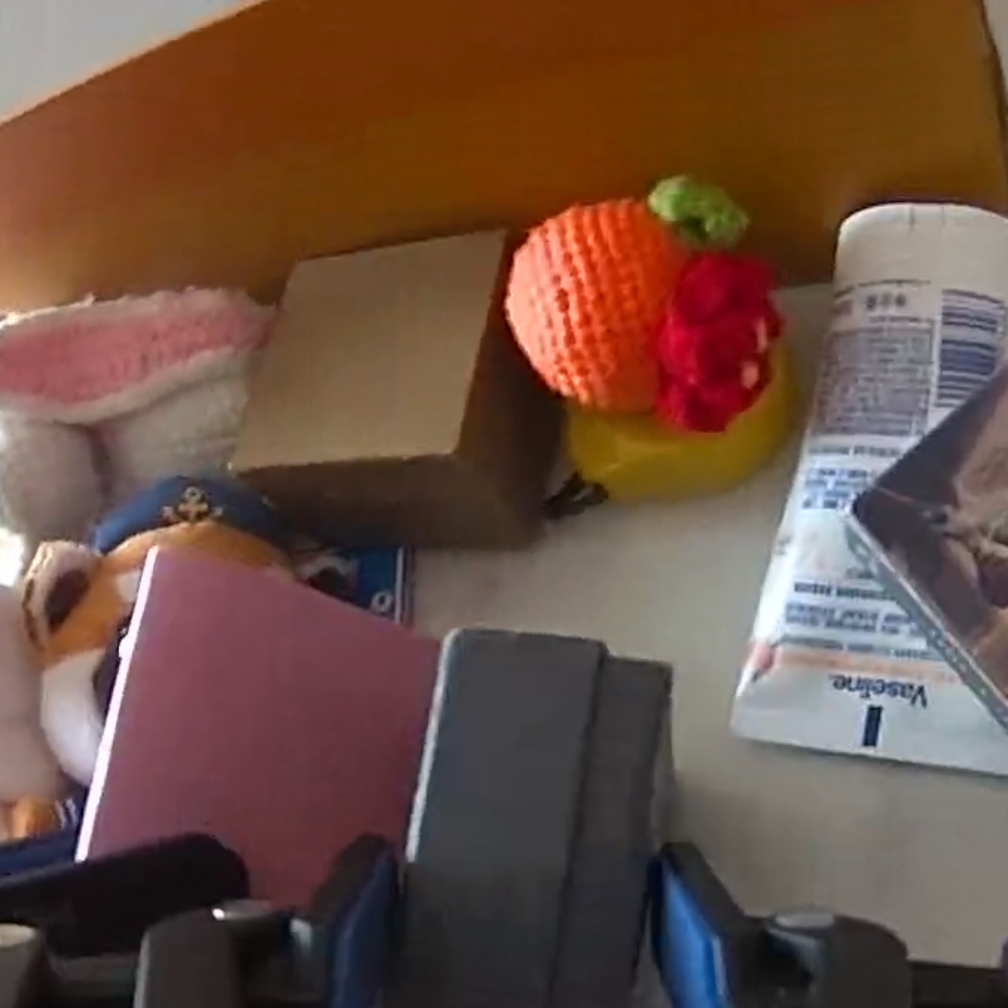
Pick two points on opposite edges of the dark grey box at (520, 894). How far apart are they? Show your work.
Actual size: about 2.8 cm
Edge pixels: (404, 875), (643, 914)
Size in pixels = sqrt((643 - 404)^2 + (914 - 875)^2) = 242 px
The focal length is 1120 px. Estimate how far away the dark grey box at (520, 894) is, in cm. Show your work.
Distance = focal length * actual size / size in pixels = 1120 * 2.8 / 242 = 13.0 cm
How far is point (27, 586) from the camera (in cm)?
22.9
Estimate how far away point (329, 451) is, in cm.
22.8
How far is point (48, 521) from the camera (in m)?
0.26
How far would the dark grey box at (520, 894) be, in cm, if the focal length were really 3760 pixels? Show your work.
Distance = focal length * actual size / size in pixels = 3760 * 2.8 / 242 = 43.5 cm
